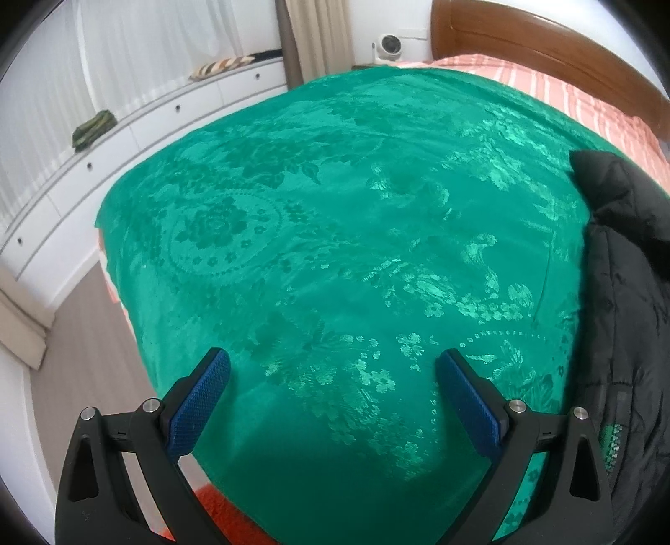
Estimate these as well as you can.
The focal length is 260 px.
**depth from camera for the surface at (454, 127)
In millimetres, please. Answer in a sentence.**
By my estimate, the surface at (454, 127) is 353 mm from the camera.

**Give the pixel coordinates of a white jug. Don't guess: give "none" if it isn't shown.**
none

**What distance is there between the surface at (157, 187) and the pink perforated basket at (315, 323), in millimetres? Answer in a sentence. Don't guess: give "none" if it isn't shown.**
none

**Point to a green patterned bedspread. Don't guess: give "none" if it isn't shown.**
(335, 209)

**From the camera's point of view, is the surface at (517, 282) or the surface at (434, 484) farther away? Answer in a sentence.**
Checking the surface at (434, 484) against the surface at (517, 282), the farther from the camera turns out to be the surface at (517, 282).

